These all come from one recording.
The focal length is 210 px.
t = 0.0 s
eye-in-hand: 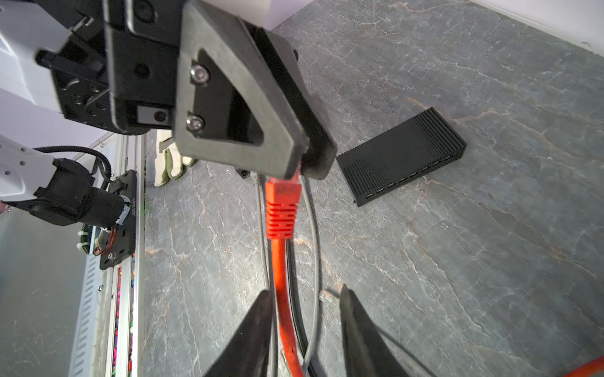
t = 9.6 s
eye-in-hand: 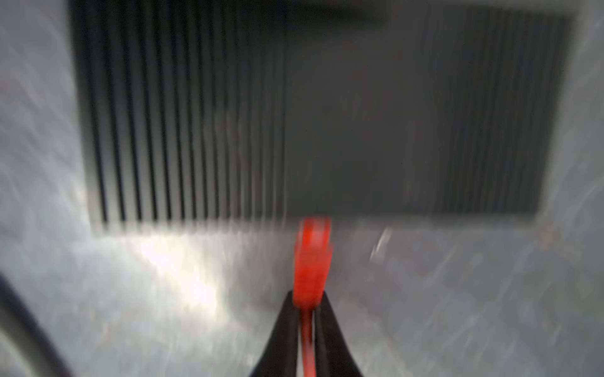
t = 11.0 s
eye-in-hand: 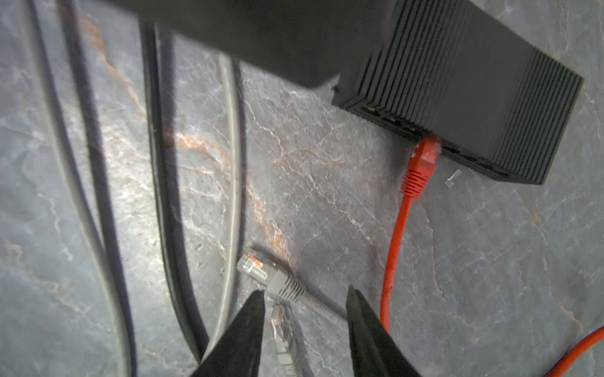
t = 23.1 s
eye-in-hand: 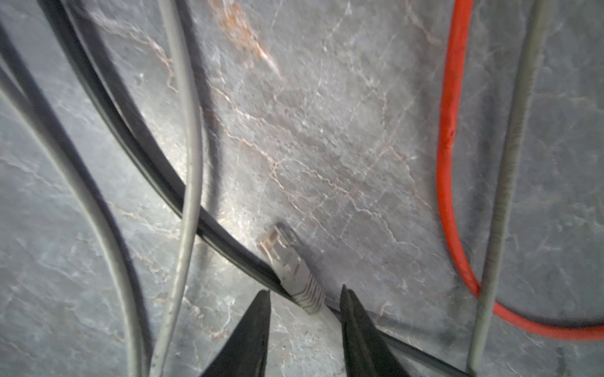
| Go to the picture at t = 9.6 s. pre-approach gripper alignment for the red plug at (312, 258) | right 0 centimetres, then up 2 centimetres |
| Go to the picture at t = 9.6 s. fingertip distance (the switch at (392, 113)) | 9 centimetres |
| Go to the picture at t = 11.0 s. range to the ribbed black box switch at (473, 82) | 11 centimetres |
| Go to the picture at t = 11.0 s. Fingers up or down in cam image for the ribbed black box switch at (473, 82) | up |
